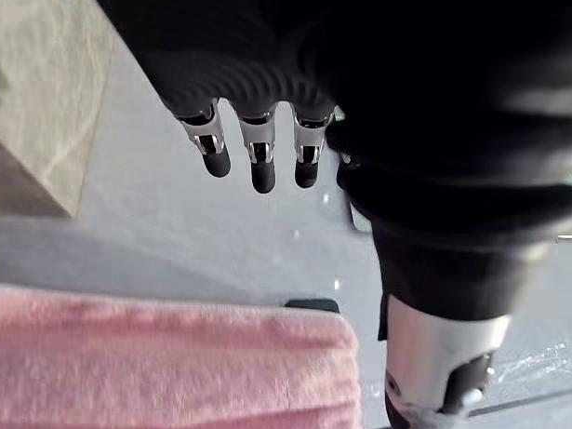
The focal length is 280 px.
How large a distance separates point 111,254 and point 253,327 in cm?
15.8

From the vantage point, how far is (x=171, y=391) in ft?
0.583

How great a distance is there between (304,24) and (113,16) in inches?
1.78

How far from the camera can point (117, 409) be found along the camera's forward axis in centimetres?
16.6

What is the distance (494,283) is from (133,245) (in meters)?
0.290

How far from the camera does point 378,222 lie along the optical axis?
0.065 meters

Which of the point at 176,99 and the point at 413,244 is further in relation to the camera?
the point at 176,99

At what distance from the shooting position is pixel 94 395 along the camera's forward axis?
0.167m

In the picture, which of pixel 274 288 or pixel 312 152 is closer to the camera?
pixel 312 152

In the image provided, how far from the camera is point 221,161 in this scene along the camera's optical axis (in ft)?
0.547

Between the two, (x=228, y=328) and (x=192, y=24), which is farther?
(x=228, y=328)

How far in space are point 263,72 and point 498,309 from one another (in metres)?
0.079

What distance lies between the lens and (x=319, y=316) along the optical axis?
0.718 feet

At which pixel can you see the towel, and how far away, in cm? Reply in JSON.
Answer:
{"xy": [168, 363], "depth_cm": 18.2}

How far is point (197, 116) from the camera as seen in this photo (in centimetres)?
11.6

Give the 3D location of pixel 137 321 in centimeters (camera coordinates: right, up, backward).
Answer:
(-9.9, -7.2, -19.1)

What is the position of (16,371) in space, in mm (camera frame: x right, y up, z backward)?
(-154, -90, -162)

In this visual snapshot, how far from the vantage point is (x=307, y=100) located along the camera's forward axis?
0.086 metres
